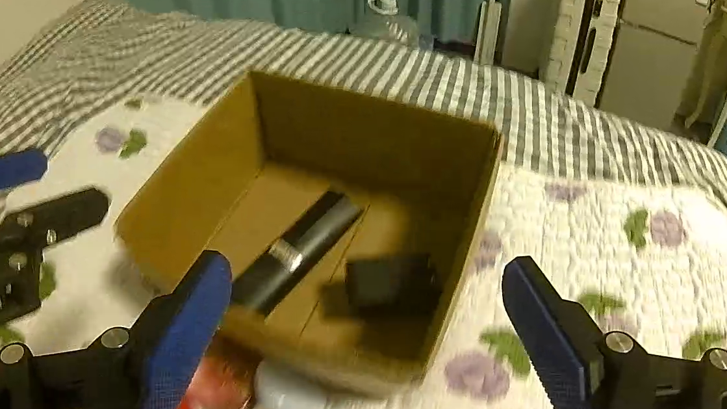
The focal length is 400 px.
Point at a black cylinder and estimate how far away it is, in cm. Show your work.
Pixel: (297, 251)
Opposite edges: (278, 240), (310, 271)
Span in the image = sqrt((310 - 278)**2 + (271 - 240)**2) = 45 px
Physical span ~ 3.7 cm
Depth = focal length * physical span / span in the image = 400 * 3.7 / 45 = 32.9 cm
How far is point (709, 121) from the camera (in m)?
1.559
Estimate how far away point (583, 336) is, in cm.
7.4
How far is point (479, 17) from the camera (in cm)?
209.6
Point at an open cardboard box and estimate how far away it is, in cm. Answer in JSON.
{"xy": [213, 167], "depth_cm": 32.3}
